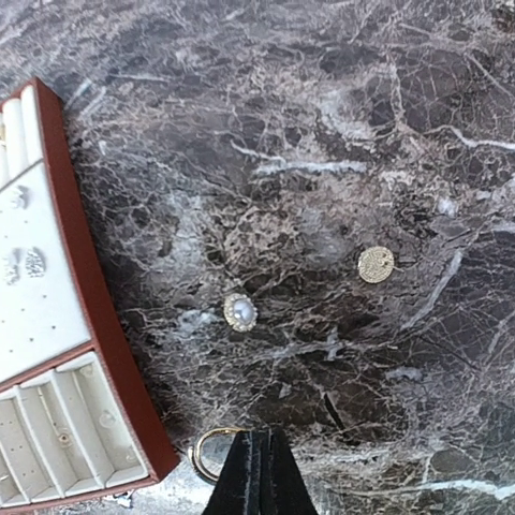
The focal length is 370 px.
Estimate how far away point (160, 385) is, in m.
0.148
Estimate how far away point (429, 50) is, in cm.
15.7
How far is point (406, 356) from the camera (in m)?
0.136
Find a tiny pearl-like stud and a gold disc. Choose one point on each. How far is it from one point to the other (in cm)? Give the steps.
Tiny pearl-like stud: pixel (240, 313), depth ~ 13.9 cm
Gold disc: pixel (377, 260), depth ~ 13.7 cm
Offset across the image ~ 5.6 cm
Depth offset = 13.9 - 13.7 = 0.2 cm
Total distance = sqrt(offset across the image**2 + depth offset**2) = sqrt(5.6**2 + 0.2**2) = 5.6 cm
